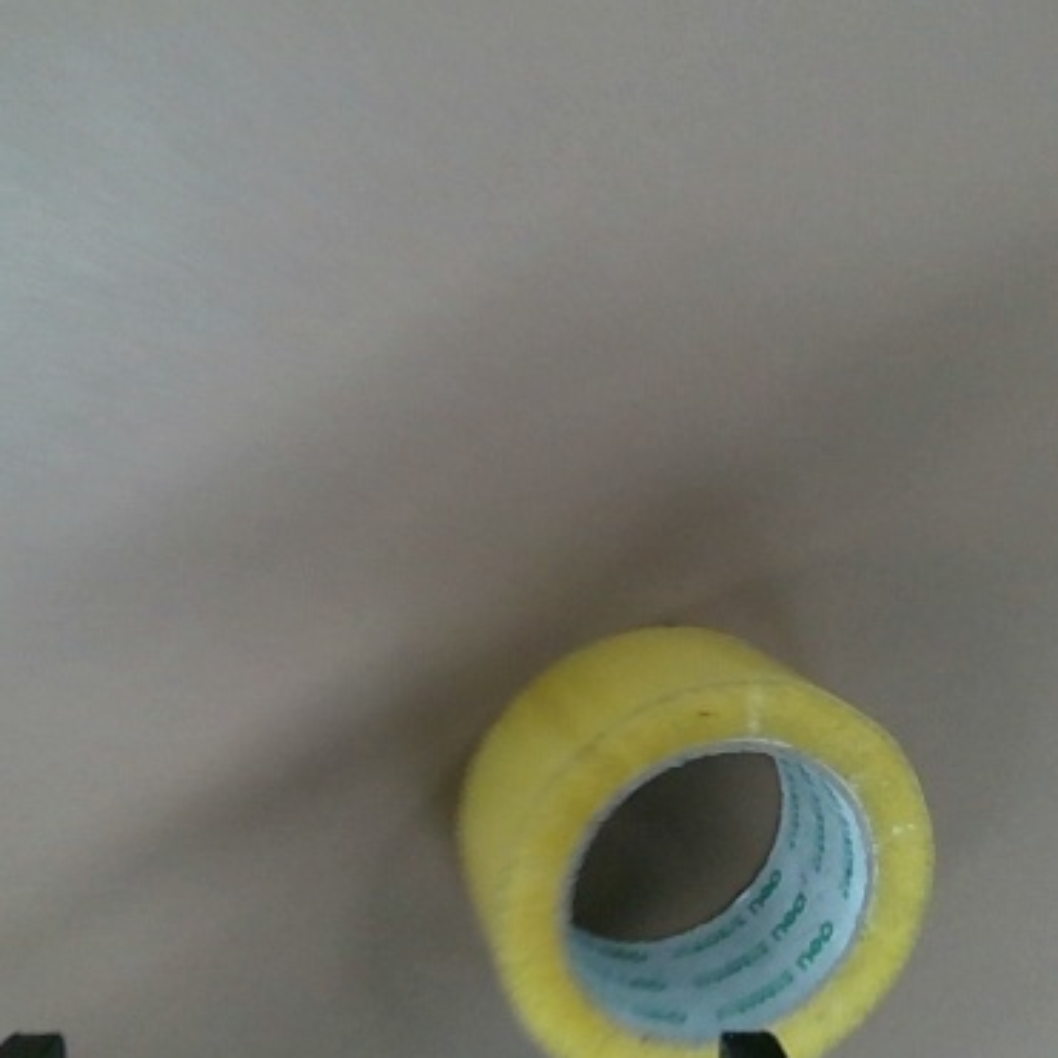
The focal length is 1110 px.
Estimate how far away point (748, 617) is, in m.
0.299
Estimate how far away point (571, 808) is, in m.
0.244
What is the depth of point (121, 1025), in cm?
29.3
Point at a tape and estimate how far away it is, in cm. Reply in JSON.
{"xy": [808, 948], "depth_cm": 28.5}
